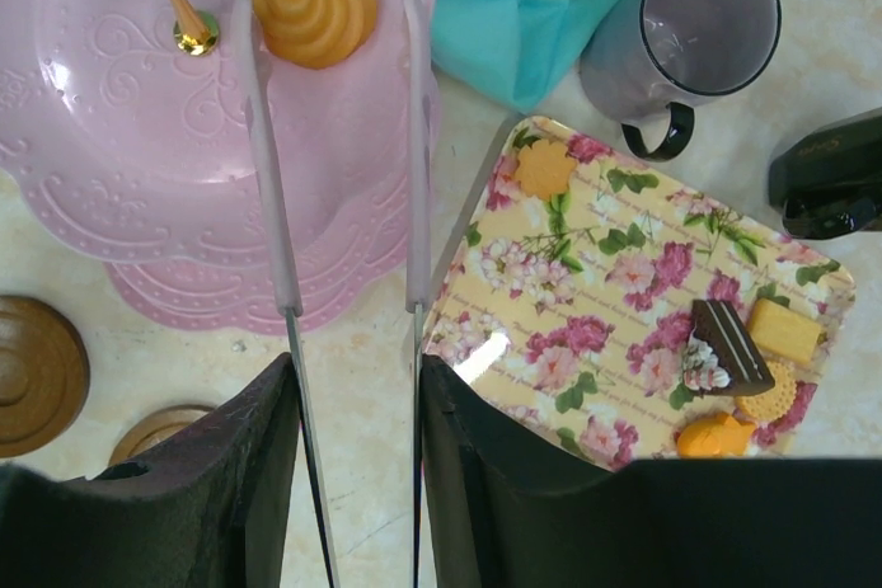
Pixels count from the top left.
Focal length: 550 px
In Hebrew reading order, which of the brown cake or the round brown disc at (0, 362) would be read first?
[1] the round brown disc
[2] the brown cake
[2] the brown cake
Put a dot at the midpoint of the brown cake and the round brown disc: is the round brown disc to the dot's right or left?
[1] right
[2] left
[2] left
